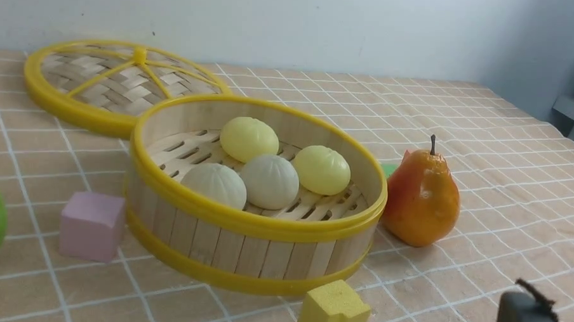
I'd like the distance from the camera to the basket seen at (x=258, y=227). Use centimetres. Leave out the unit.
40.9
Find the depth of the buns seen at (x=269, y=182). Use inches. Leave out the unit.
18.7
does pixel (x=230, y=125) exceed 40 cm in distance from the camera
Yes.
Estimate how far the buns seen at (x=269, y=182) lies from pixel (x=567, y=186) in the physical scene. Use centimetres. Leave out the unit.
50.4
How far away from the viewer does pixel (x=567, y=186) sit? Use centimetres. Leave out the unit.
77.2
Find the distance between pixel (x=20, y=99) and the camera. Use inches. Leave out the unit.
23.7
